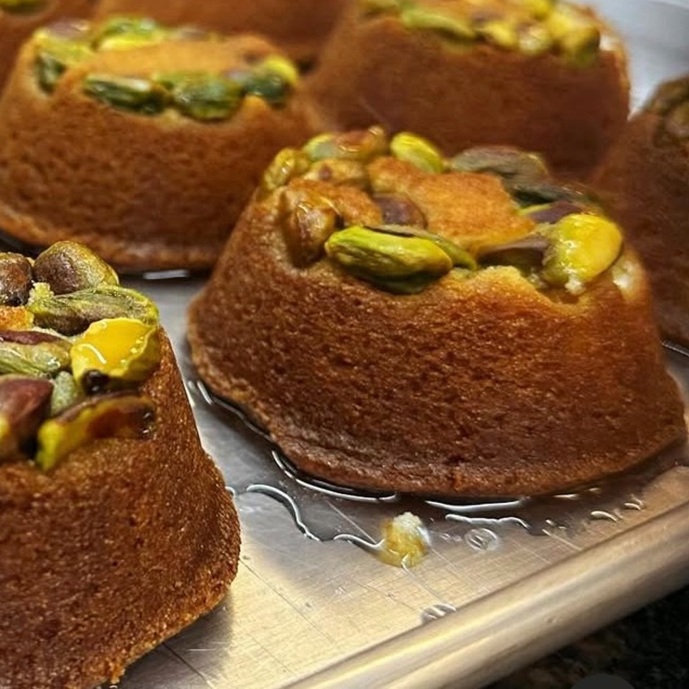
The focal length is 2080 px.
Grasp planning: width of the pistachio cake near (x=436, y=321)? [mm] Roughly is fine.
about 70 millimetres
